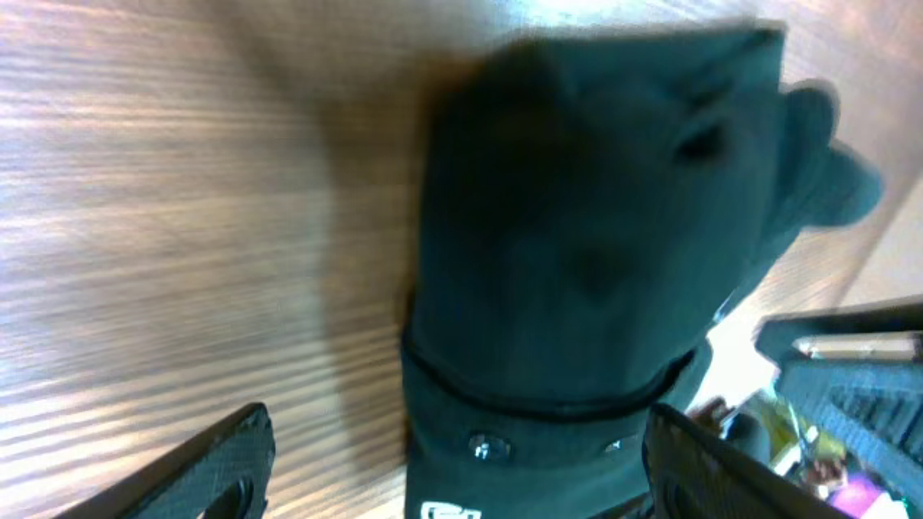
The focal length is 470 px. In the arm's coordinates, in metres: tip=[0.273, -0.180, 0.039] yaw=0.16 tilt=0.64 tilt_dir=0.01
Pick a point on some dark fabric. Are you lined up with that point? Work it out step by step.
Dark fabric: at (553, 237)
Where the gripper would land, going straight down: (345, 298)
Gap right in the image ~ 0.044 m
Gap up in the image ~ 0.022 m
Image right, in the arm's axes = (cos(yaw), sin(yaw)) = (cos(0.16), sin(0.16)) = (0.987, 0.159)
Image up, in the arm's axes = (-sin(yaw), cos(yaw)) = (-0.159, 0.987)
Move = gap right * image right + gap up * image up = 0.044 * (0.987, 0.159) + 0.022 * (-0.159, 0.987) = (0.040, 0.029) m
Target = tip + move = (0.273, -0.180) + (0.040, 0.029) = (0.313, -0.151) m
Length of the move = sqrt(0.040**2 + 0.029**2) = 0.049 m
Lined up (within 0.02 m)? 0.049 >= 0.02, so no
